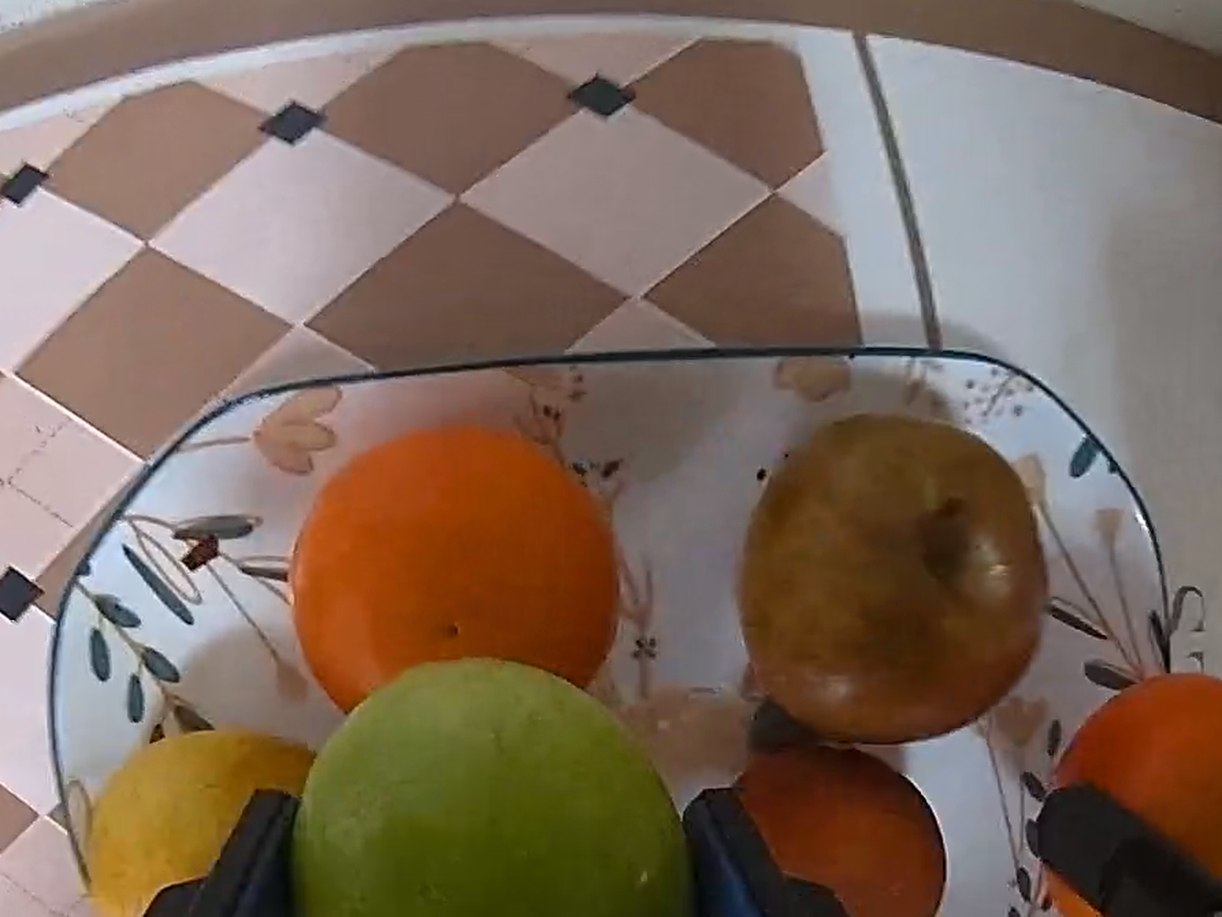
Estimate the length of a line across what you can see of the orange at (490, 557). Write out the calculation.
Real span: about 5.9 cm
Endpoints: (290, 579), (614, 545)
Span in the image = sqrt((614 - 290)^2 + (579 - 545)^2) = 326 px
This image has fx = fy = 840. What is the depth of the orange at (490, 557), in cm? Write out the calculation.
Depth = focal length * real span / span in the image = 840 * 5.9 / 326 = 15.2 cm
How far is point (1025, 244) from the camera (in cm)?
19.5
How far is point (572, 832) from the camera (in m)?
0.09
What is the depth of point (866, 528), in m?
0.14
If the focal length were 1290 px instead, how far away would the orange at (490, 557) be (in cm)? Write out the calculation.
Depth = focal length * real span / span in the image = 1290 * 5.9 / 326 = 23.3 cm
